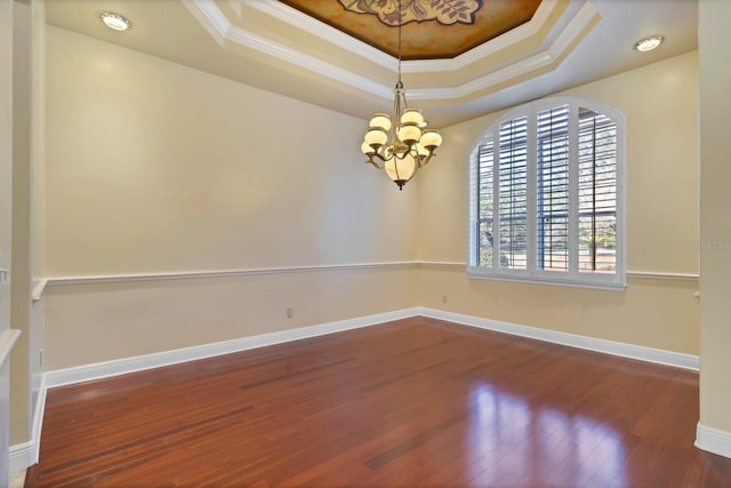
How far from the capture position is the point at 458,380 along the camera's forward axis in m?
3.30

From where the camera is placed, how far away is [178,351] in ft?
12.0

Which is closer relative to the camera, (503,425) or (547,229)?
(503,425)

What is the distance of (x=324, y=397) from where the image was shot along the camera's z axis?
9.64 feet

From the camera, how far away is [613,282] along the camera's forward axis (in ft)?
13.0

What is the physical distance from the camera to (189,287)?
375 cm

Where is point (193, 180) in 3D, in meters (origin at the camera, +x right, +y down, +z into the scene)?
(-1.81, -0.67, 3.75)

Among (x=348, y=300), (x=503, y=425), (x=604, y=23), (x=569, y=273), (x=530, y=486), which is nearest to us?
(x=530, y=486)

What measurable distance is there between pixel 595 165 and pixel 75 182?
5.24 meters

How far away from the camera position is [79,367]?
3.15 m

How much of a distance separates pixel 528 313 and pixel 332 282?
8.69 ft

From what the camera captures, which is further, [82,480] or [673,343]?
[673,343]

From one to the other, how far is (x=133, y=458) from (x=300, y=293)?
2653mm

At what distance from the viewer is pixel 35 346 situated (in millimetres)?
2504

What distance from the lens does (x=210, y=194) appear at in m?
3.86

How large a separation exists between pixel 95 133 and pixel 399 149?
273 centimetres

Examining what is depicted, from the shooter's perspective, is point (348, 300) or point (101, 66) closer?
point (101, 66)

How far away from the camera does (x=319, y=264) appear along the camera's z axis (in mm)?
4793

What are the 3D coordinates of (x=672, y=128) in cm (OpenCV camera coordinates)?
(308, -116, 358)

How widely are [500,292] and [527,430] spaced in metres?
2.79

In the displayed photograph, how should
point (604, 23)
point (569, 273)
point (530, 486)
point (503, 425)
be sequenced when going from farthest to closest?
point (569, 273)
point (604, 23)
point (503, 425)
point (530, 486)

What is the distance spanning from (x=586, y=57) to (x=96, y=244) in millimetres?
4987

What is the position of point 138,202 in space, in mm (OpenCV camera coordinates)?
(-2178, -395, 3430)
